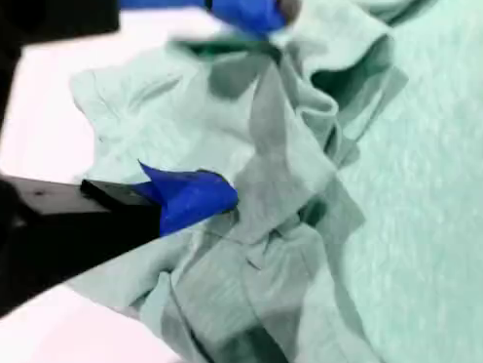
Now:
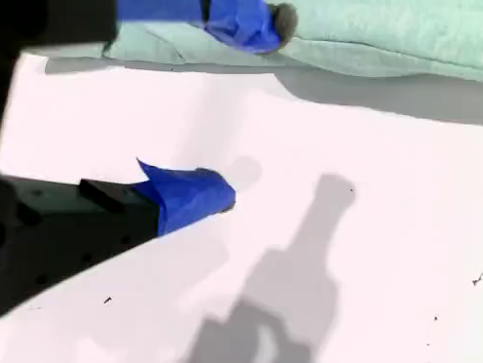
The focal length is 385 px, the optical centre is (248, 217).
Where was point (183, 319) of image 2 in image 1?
out of view
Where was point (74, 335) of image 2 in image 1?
out of view
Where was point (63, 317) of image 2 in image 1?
out of view
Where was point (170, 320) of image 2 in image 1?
out of view
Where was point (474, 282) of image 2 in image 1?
out of view
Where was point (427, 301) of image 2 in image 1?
out of view
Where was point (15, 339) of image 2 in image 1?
out of view
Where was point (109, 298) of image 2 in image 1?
out of view
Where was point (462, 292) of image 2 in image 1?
out of view
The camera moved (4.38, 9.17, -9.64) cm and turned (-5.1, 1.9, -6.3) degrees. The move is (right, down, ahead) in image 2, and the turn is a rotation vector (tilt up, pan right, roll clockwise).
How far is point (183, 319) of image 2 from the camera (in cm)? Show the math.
Match in image 1: out of view, so can't triangulate
Depth by eye ≈ 15.7 cm
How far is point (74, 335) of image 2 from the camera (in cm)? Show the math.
Match in image 1: out of view, so can't triangulate
Depth by eye ≈ 19.1 cm
